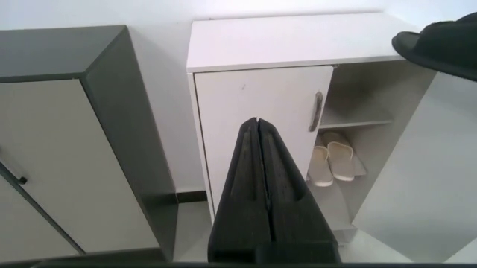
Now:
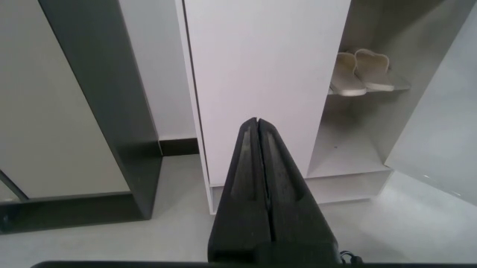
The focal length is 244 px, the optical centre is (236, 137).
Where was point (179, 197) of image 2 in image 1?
[193, 241]
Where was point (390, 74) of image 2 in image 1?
[355, 160]
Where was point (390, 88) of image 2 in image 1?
[350, 179]
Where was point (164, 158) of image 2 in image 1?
[179, 204]
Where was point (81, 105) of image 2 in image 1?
[133, 202]
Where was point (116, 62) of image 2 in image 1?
[151, 155]
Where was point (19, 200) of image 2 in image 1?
[79, 254]
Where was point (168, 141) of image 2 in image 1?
[183, 192]
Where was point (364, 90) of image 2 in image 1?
[331, 181]
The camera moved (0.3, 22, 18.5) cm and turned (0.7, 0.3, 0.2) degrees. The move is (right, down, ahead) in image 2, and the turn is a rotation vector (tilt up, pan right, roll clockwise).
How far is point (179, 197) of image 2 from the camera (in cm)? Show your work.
In image 1: (193, 241)
Lens distortion: small
Without the rotation = (193, 241) rotated by (-0.7, -0.3, -0.2) degrees = (192, 245)
Disparity in y = 245 - 197 = 48 px
Pixels from centre = 245 - 137 = 108 px
Depth = (focal length · move down - pixels from centre · move ahead) / disparity = (244 · 22 - 108 · 18.5) / 48 = (5368 - 1998) / 48 = 3370 / 48 = 70.2 cm
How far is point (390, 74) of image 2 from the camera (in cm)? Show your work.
In image 1: (355, 160)
Lens distortion: small
Without the rotation = (355, 160) rotated by (-0.7, -0.3, -0.2) degrees = (354, 163)
Disparity in y = 163 - 74 = 89 px
Pixels from centre = 163 - 137 = 26 px
Depth = (focal length · move down - pixels from centre · move ahead) / disparity = (244 · 22 - 26 · 18.5) / 89 = (5368 - 481) / 89 = 4887 / 89 = 54.9 cm
